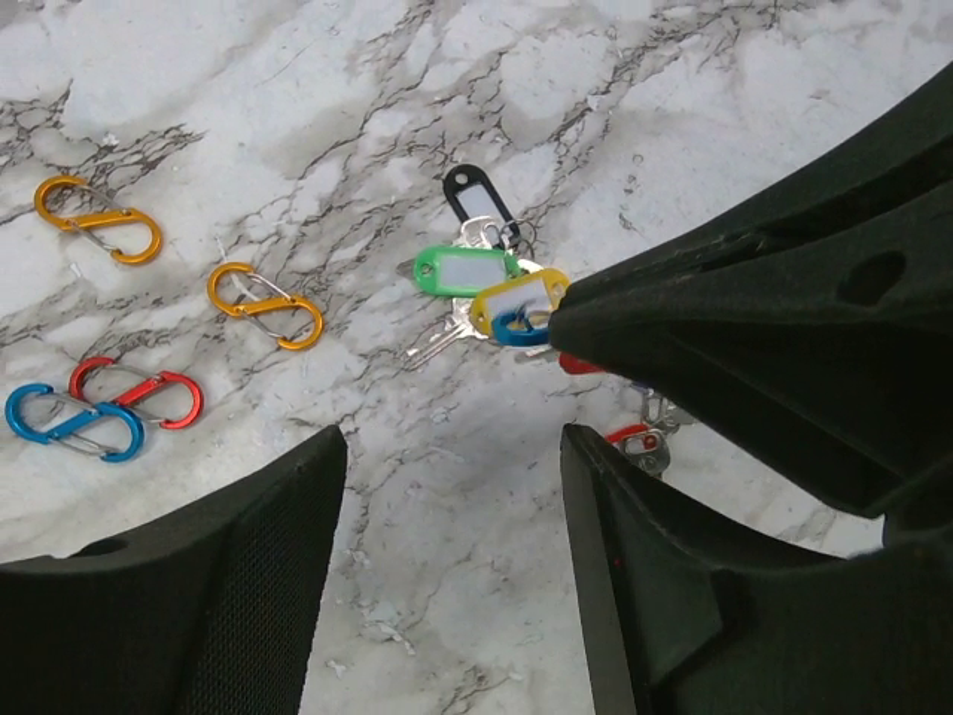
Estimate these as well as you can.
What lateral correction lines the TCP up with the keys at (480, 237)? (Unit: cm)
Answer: 0.8 centimetres to the right
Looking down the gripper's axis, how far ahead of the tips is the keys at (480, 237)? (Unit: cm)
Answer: 13.6 centimetres
